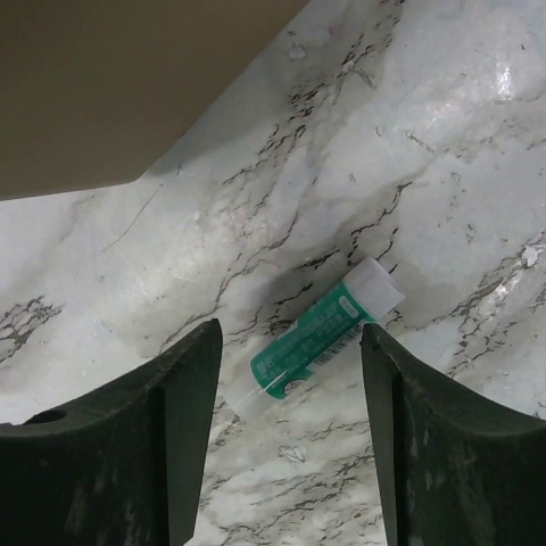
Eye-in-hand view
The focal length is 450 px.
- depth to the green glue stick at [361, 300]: 15 cm
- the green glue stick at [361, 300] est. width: 2 cm
